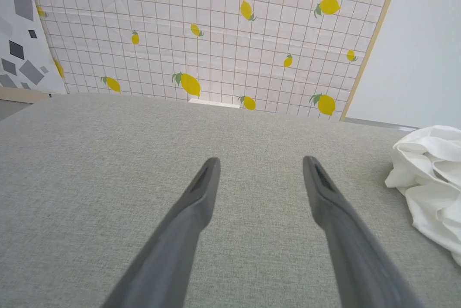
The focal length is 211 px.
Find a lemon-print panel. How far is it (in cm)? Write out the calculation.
Pixel: (220, 52)
Endpoints: (56, 59), (363, 59)
Apparent size = 363 - 56 = 307 px
Actual size ≈ 125.1 cm
Depth = focal length × actual size / apparent size = 211 × 125.1 / 307 = 86.0 cm
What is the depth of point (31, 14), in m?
0.737
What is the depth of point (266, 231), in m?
0.195
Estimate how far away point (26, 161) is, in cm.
23.2
